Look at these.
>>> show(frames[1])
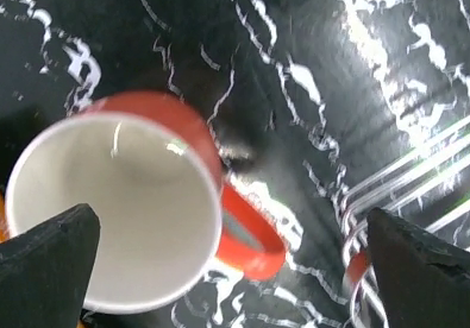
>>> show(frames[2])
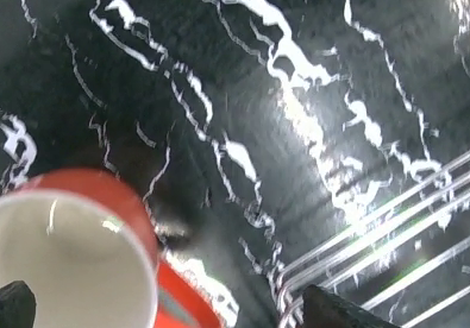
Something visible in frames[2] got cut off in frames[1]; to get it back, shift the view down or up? up
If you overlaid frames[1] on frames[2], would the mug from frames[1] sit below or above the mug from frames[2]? above
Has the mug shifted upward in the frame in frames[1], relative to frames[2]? yes
